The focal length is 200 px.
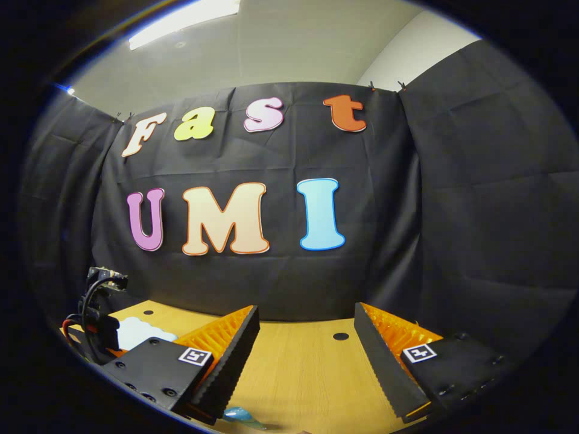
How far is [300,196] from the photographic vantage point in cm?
75.3

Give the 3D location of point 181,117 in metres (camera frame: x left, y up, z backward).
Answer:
(0.612, 0.623, -0.817)

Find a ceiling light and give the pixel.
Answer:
(186, 22)

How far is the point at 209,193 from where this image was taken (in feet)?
2.45

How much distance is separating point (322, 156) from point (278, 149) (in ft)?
0.62

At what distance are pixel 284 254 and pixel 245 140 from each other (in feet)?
1.92

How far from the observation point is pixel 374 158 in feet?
2.45

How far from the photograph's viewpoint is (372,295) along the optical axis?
27.81 inches

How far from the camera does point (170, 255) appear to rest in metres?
0.72

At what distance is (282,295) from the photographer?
699 millimetres

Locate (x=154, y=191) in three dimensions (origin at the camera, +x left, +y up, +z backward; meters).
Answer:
(0.613, 0.135, -0.713)

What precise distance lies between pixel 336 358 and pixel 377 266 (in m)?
0.45

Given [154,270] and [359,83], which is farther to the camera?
[359,83]

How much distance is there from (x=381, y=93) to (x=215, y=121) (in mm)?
913

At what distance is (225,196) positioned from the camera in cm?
75.1

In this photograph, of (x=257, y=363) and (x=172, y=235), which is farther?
(x=172, y=235)

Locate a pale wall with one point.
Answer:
[294, 53]

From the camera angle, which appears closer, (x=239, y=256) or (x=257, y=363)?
(x=257, y=363)

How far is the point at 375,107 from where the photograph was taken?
2.552 feet
